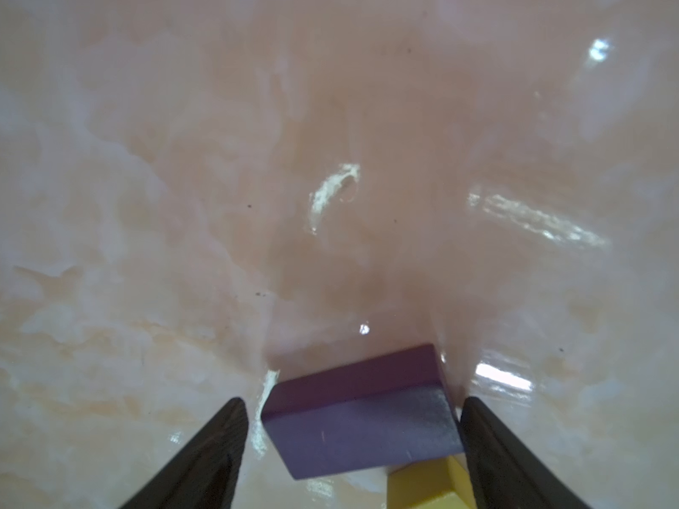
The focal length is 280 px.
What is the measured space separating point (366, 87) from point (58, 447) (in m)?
0.204

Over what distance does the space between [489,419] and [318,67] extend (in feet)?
0.334

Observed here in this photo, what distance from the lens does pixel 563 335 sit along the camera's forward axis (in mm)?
83

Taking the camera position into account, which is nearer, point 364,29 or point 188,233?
point 364,29

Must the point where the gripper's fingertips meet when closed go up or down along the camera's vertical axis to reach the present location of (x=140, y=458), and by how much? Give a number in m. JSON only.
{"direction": "down", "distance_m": 0.039}

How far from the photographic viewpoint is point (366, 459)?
9.4 cm

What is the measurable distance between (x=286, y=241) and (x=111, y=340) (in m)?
0.084

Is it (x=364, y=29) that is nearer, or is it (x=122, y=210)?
(x=364, y=29)

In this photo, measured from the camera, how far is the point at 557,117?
0.216 ft

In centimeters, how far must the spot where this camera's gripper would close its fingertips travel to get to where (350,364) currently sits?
1.4

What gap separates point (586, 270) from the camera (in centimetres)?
7.6

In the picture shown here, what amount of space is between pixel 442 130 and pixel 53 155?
118 millimetres

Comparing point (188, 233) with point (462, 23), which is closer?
point (462, 23)

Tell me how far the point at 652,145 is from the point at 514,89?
0.036 metres

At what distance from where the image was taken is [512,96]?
0.217ft

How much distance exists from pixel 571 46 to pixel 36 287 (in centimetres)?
18.3

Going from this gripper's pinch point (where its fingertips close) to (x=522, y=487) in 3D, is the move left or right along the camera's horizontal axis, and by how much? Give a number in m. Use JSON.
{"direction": "right", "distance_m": 0.034}

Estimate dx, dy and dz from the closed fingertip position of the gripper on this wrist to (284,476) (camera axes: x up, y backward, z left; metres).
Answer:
(-0.041, -0.030, 0.030)

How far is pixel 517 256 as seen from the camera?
0.256 ft

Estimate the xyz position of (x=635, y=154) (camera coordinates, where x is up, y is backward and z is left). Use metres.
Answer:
(0.023, -0.065, -0.073)

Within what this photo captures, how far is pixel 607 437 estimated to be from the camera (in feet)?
0.300

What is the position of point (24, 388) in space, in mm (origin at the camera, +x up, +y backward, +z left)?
(-55, -135, 138)

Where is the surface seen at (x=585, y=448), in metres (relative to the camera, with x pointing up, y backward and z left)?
(-0.063, -0.094, -0.086)

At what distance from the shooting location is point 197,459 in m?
0.071

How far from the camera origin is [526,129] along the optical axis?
0.068 m
